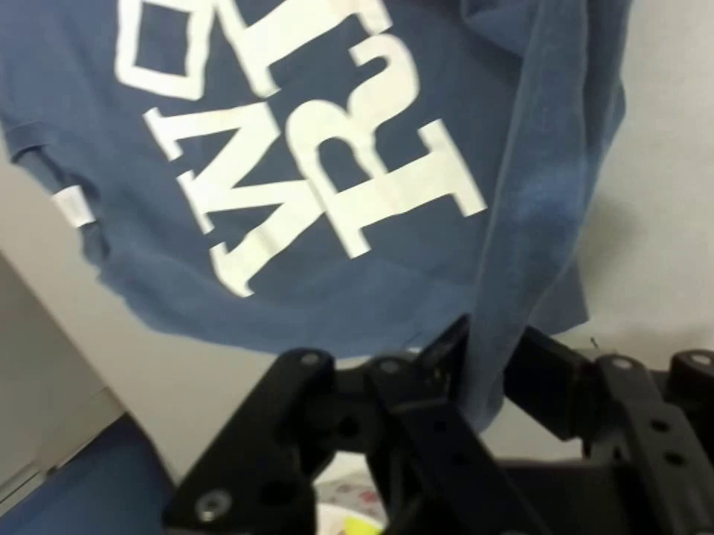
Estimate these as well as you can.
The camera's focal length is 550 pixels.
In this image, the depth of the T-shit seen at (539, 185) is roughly 142 mm.
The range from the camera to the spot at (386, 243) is 383 mm.
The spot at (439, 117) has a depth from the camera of 334 mm.
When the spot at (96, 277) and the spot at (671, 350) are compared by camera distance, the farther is the spot at (96, 277).
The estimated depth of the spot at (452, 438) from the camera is 93 mm.
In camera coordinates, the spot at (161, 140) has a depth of 429 mm.
